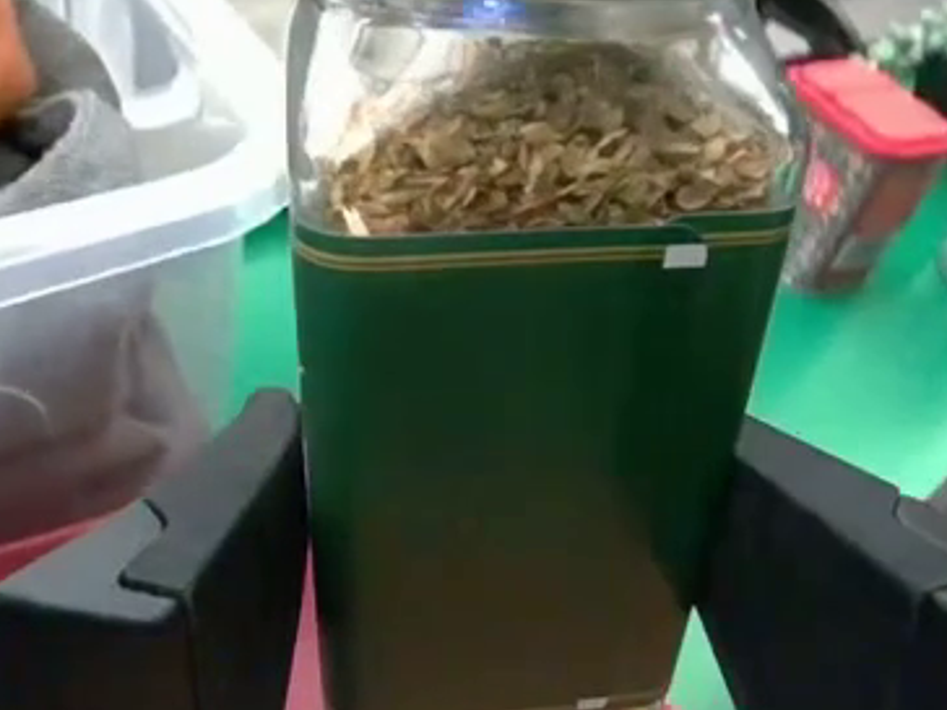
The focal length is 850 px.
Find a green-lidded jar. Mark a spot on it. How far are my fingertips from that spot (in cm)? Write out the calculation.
Where the fingertips would meet: at (486, 433), depth ~ 11.0 cm
Green-lidded jar: at (547, 133), depth ~ 6.3 cm
Forward = object depth - fingertip depth = 6.3 - 11.0 = -4.7 cm
Right of the fingertips ~ 0.0 cm
Down from the fingertips ~ -3.0 cm
Total distance = sqrt(forward**2 + right**2 + down**2) = sqrt((-4.7)**2 + 0.0**2 + (-3.0)**2) = 5.6 cm
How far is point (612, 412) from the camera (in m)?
0.074
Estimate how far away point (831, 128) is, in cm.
34.8
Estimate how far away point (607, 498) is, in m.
0.079
